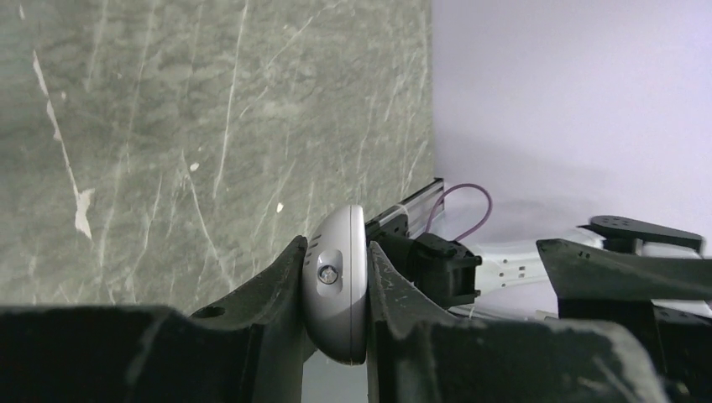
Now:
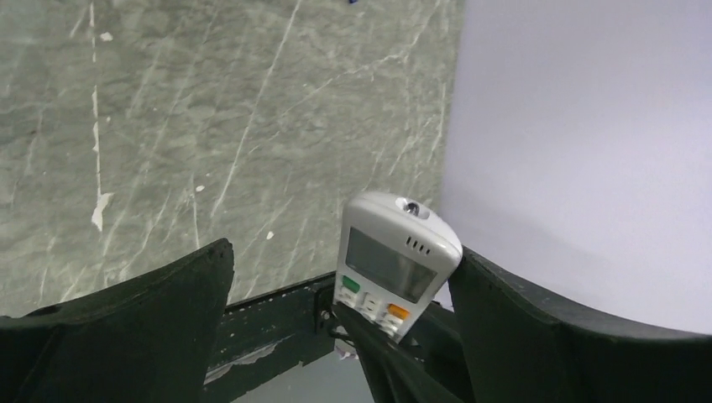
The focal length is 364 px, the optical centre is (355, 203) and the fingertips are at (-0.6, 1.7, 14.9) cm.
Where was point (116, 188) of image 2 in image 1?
[96, 182]
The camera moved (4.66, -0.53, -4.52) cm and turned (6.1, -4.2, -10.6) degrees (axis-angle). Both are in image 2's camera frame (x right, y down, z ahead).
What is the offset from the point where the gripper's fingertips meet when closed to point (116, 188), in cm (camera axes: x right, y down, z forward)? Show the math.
Match in image 1: (96, 182)
Lens distortion: small
Corrected for the turn = (96, 182) rotated by (-6.1, 4.2, 10.6) degrees = (140, 178)
Disparity in x = 140 - 116 = 24 px
Pixels from centre = 140 - 355 = -215 px
Depth = (focal length × move right - pixels from centre × move ahead) / disparity = (364 × 4.66 - (-215) × (-4.52)) / 24 = (1696.24 - 971.8) / 24 = 724.44 / 24 = 30.2 cm
Right of the camera ≈ -20.0 cm
Down from the camera ≈ -1.3 cm
Offset = (right, down, depth) - fingertips = (-20.0, -1.3, 30.2) - (-0.6, 1.7, 14.9) = (-19.4, -3.0, 15.3) cm
Between the fingers? no
